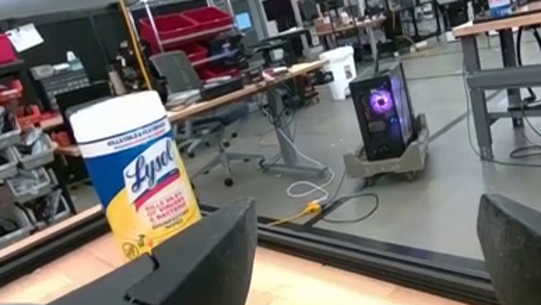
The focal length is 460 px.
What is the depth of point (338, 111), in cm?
449.3
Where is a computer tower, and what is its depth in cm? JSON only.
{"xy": [380, 95], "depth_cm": 250.7}
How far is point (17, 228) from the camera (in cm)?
201.7
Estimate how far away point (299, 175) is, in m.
3.13
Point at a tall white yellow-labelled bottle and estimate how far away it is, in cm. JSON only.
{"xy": [122, 132], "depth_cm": 50.3}
